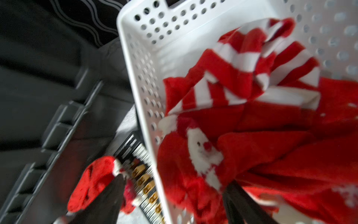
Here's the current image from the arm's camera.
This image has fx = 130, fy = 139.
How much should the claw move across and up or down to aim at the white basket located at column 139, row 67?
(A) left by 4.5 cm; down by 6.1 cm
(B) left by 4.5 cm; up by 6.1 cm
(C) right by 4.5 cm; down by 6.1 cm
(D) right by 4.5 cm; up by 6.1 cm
(B)
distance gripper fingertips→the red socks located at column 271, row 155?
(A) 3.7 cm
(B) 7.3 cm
(B)
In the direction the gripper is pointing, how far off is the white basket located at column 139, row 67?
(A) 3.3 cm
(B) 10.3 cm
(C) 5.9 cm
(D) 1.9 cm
(B)
